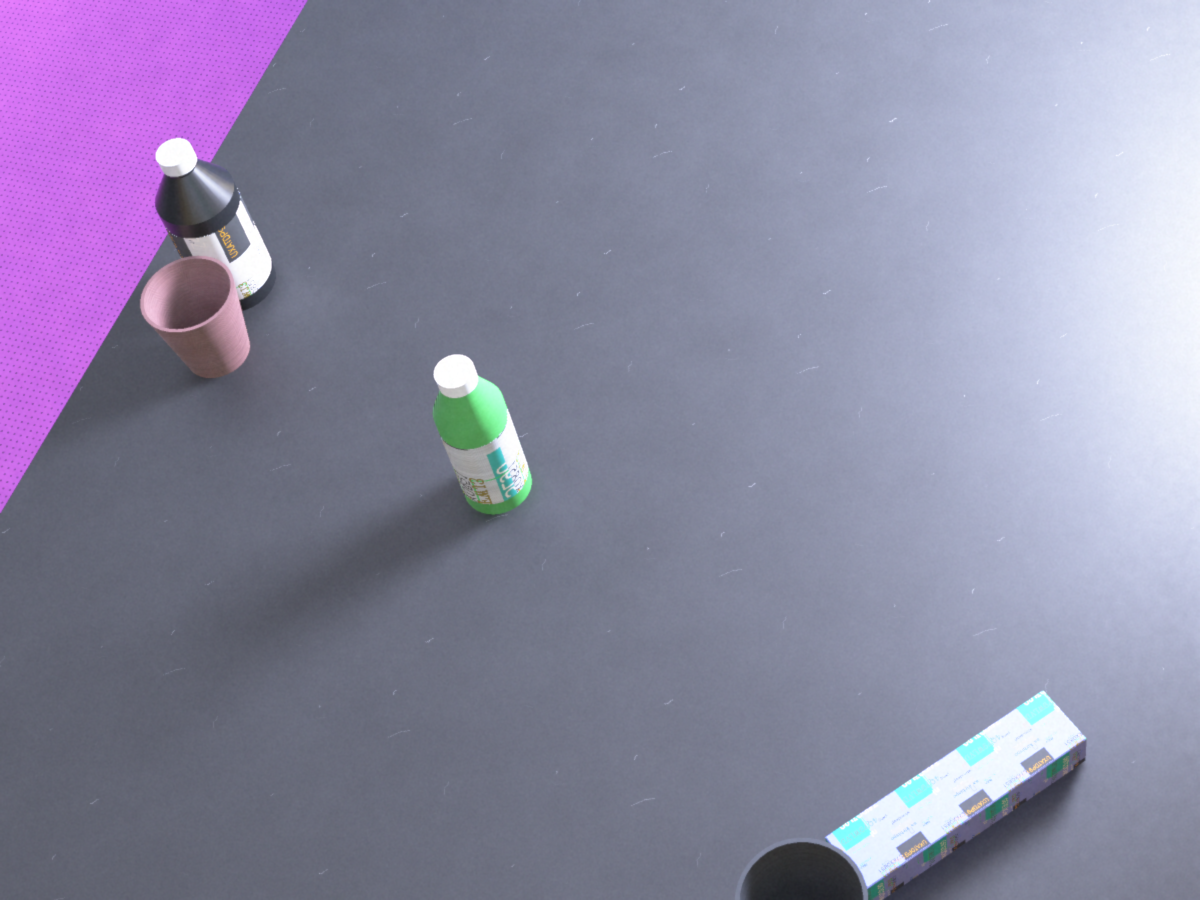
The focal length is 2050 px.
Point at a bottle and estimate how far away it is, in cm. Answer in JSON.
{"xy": [212, 219], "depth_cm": 169.8}
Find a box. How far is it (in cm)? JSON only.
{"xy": [961, 795], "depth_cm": 138.5}
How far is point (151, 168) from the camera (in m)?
2.82
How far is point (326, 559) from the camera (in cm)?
162.6
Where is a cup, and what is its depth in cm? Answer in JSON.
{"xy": [192, 304], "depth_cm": 175.8}
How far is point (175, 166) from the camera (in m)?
1.67
